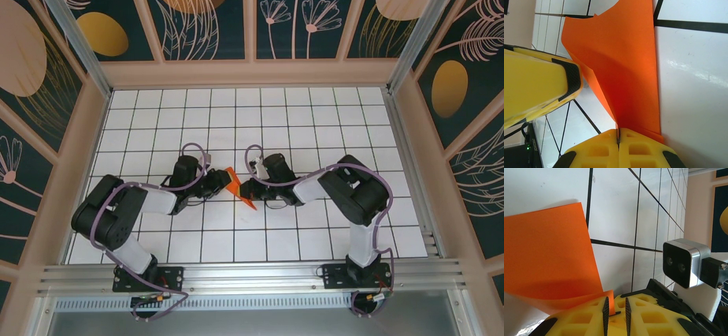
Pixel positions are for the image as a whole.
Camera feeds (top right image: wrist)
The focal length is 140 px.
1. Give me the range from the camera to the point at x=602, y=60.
about 12.1 cm
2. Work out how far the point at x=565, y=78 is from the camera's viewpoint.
about 7.3 cm
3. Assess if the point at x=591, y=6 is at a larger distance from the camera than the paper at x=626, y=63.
yes
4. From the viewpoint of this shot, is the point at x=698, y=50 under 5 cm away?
no
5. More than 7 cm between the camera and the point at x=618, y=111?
yes
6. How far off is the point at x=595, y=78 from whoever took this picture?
about 11.6 cm
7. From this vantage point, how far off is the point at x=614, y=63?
about 10.9 cm
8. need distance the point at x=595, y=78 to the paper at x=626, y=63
about 3.1 cm
